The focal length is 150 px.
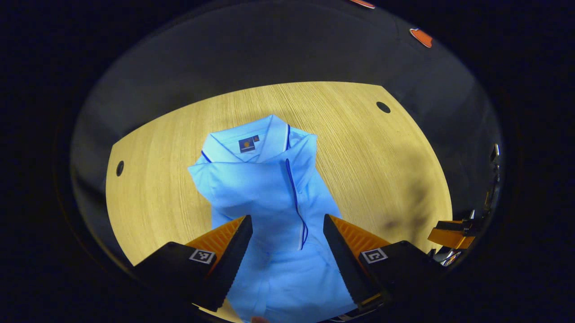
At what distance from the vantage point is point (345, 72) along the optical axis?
0.336 metres

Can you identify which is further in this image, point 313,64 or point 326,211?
point 313,64

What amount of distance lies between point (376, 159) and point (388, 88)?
1.418 feet

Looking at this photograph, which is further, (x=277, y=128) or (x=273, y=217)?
(x=277, y=128)

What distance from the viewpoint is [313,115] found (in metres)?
0.310

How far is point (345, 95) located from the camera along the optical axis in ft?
1.160

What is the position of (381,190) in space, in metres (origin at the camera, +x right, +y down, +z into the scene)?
(0.193, 0.061, 0.245)

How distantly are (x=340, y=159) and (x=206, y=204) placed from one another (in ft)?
0.886

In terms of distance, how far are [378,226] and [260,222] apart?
0.726 feet

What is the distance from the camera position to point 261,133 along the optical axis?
269 mm

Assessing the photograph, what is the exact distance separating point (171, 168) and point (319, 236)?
33.5 cm

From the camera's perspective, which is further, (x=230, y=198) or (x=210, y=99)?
(x=210, y=99)

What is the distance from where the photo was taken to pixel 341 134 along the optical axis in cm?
29.3

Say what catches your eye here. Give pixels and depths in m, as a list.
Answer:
- wooden bench (382, 170): 0.263 m
- light blue polo shirt (265, 197): 0.213 m

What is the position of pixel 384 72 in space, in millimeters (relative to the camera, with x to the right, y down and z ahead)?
(350, -382, 321)

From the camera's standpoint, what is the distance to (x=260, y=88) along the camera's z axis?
338mm

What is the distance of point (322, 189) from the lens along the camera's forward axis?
9.33 inches

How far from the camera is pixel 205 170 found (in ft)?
0.774
